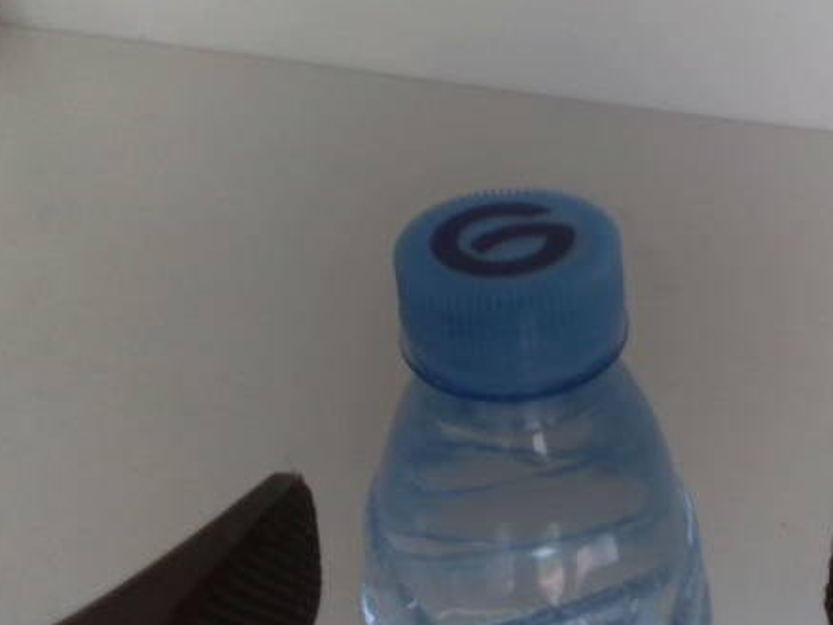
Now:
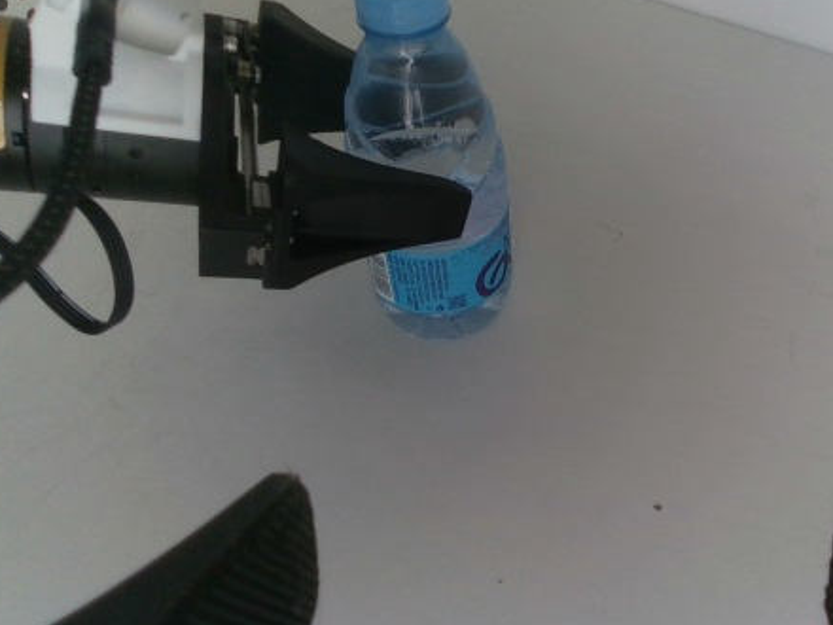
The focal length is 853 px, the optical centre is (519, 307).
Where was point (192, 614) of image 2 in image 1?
on the gripper
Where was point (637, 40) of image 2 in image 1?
[447, 123]
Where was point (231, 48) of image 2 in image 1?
moved
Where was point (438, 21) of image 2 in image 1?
moved
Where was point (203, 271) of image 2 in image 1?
moved
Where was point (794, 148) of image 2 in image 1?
[602, 185]
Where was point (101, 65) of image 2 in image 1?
moved
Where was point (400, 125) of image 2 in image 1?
moved
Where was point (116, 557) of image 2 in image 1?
out of view
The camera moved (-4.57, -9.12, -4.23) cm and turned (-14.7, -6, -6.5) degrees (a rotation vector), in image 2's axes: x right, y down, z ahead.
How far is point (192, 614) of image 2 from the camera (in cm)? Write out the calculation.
Match in image 1: it moves with the camera, so can't triangulate
Depth by eye ≈ 8.1 cm
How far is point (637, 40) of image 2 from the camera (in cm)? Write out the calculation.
Match in image 1: (447, 123)
Lens distortion: small
Corrected for the turn = (447, 123) rotated by (14.7, 6, 6.5) degrees = (571, -127)
Parallax in y = -127 − 40 = -167 px
Pixels from centre = -127 − 307 = -434 px
Depth = (focal length × move down − pixels from centre × move ahead) ÷ parallax = (853 × (-9.12) − (-434) × (-4.23)) ÷ (-167) = (-7779.36 − 1835.82) ÷ (-167) = -9615.18 ÷ (-167) = 57.6 cm
